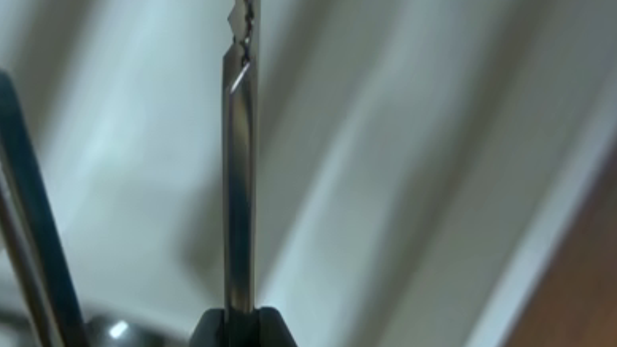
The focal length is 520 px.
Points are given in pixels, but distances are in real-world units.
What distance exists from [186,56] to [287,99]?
5.1 centimetres

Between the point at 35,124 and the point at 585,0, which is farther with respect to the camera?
the point at 585,0

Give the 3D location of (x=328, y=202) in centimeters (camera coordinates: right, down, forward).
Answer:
(0.9, 1.4, 26.3)

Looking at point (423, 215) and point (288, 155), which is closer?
point (288, 155)

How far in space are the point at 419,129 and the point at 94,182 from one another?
0.16 m

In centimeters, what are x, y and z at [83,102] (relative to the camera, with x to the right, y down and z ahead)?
(-10.1, -3.2, 22.1)

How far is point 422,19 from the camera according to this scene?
0.25 meters

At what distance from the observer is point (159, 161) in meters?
0.24

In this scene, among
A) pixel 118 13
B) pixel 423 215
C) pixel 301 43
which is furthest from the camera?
pixel 423 215

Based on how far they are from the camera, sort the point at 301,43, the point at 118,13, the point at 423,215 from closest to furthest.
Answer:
the point at 118,13 < the point at 301,43 < the point at 423,215

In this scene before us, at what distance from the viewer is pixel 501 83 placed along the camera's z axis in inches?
10.69

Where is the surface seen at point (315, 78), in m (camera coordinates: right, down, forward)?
(0.003, -0.045, 0.244)

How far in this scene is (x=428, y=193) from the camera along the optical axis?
27.6 cm

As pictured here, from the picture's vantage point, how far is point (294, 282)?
26.7 centimetres

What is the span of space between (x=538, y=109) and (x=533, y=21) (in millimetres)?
46

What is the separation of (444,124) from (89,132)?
17.3 cm

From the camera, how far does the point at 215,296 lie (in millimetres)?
246

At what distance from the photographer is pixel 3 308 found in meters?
0.23

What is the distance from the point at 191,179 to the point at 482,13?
164 mm

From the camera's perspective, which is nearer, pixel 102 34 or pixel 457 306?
pixel 102 34

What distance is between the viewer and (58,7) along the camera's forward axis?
21.0cm

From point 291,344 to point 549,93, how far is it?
0.726 feet

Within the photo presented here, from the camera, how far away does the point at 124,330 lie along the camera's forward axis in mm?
240
